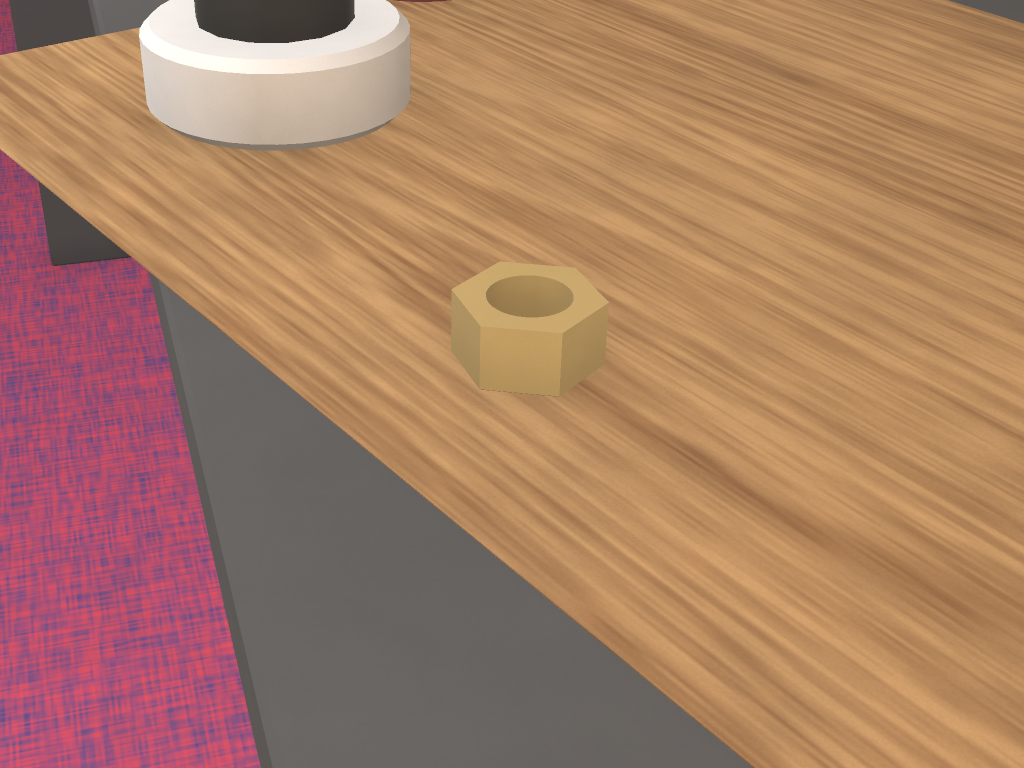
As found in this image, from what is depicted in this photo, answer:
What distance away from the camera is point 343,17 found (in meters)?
0.547

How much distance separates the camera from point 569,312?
398mm

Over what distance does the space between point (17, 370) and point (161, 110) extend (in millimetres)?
1283

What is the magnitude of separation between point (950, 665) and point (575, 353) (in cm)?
13.4

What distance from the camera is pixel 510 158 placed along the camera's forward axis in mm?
537

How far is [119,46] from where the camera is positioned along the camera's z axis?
630 millimetres

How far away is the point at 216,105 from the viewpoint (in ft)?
1.729

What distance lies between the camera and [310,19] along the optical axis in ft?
1.756

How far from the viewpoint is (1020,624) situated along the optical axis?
0.324 metres

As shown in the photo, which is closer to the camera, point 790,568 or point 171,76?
point 790,568

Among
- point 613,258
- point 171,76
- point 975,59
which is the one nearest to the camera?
point 613,258

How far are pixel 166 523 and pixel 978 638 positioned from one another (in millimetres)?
1265

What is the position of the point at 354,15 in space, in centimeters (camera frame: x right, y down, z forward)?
(-6.1, -14.3, 56.1)

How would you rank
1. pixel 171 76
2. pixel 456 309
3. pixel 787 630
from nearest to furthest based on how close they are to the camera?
pixel 787 630
pixel 456 309
pixel 171 76

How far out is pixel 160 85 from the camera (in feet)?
1.768

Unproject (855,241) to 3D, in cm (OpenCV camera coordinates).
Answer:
(11.5, -4.8, 48.6)

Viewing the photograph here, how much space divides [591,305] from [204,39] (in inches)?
8.60

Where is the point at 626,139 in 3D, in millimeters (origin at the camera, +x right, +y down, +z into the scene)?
(44, -94, 556)

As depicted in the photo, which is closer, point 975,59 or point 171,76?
point 171,76

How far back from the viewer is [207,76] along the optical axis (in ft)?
1.713

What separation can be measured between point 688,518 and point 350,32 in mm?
275

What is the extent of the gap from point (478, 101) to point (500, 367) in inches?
8.63
